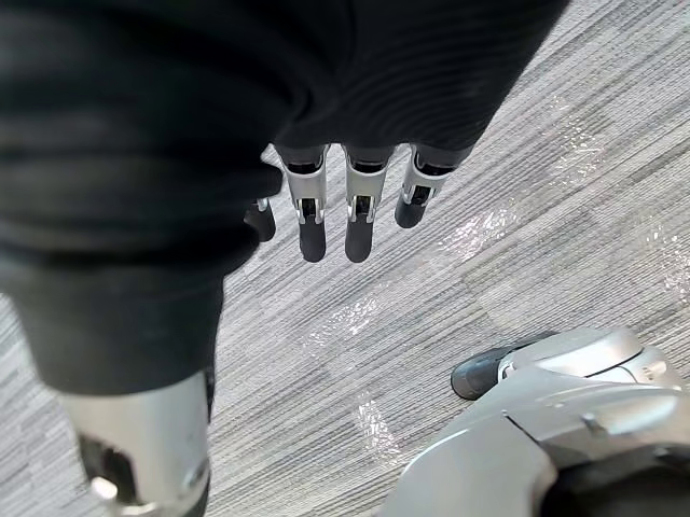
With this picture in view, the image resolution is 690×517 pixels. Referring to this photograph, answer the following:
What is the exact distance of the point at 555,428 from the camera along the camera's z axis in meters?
0.136

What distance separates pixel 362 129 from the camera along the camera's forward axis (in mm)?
72

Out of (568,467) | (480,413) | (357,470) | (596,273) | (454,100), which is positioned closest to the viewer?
(454,100)

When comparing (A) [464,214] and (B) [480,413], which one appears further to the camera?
(A) [464,214]

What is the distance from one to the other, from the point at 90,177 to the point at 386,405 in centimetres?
58.7

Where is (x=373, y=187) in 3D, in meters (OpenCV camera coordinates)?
(0.016, -0.037, 0.142)

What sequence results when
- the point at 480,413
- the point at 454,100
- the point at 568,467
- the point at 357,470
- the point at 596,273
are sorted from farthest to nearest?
the point at 357,470 > the point at 596,273 > the point at 480,413 > the point at 568,467 > the point at 454,100

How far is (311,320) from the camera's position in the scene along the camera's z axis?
634 mm

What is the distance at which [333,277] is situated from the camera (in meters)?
0.622

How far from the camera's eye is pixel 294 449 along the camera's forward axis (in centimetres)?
62.5

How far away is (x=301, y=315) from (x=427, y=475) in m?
0.515

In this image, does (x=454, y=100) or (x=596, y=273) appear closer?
(x=454, y=100)

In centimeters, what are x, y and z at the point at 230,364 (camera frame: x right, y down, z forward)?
(-23.0, 20.2, 70.8)

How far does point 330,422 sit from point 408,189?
556mm

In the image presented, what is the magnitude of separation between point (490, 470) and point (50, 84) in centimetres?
16.2

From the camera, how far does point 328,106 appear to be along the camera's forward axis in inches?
2.42

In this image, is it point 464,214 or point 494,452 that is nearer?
point 494,452

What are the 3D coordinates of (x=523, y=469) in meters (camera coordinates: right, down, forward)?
(0.069, 0.073, 0.120)

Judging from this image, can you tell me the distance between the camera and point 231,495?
2.229 ft

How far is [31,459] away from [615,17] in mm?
1811

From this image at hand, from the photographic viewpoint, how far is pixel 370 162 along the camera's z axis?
4.84 inches

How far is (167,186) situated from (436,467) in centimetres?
15.1

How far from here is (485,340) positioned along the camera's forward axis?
51.3 cm
